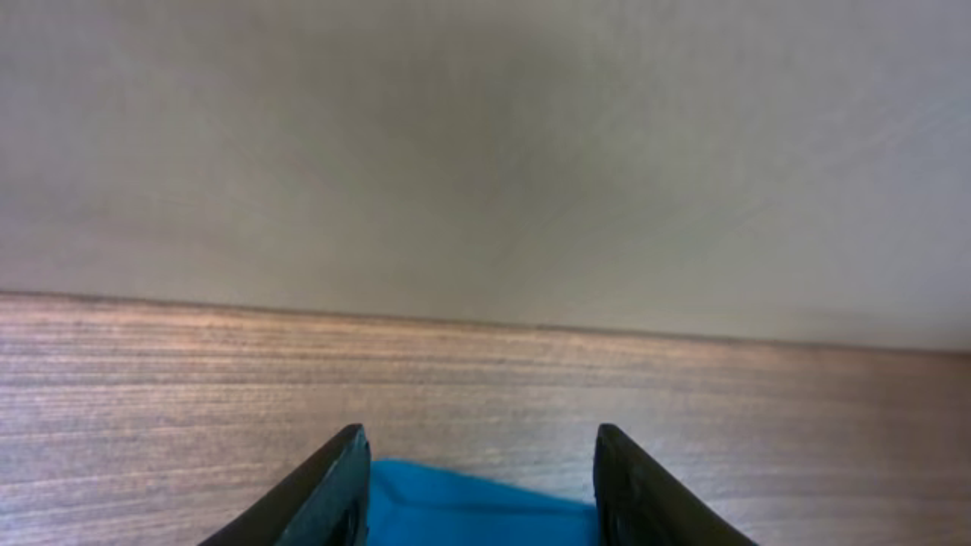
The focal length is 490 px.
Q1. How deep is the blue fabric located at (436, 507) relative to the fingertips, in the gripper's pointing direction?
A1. Approx. 2.8 inches.

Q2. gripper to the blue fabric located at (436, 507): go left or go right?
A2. Left.

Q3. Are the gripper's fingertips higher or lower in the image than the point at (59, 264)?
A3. Lower.

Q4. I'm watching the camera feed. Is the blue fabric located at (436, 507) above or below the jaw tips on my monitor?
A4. Below.

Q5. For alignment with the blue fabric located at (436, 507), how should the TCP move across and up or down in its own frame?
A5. Left: 0.8 inches, down: 4.2 inches.

